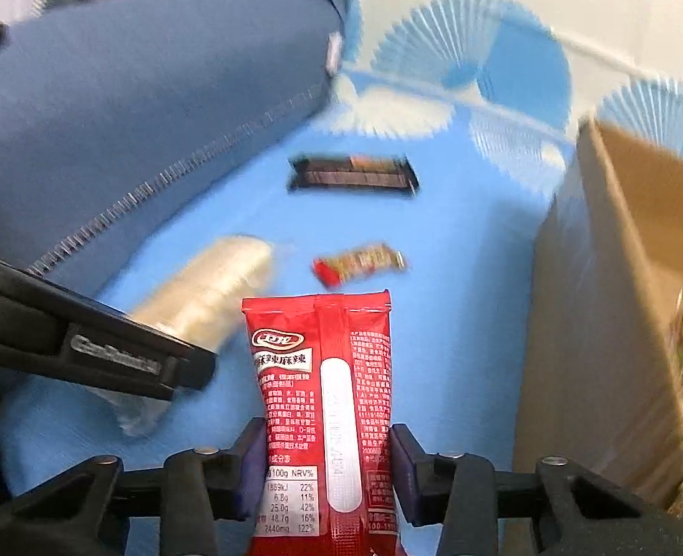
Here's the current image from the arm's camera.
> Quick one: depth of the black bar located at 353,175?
448 millimeters
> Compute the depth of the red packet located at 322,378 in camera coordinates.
153 millimeters
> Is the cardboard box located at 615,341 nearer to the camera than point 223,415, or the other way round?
The cardboard box located at 615,341
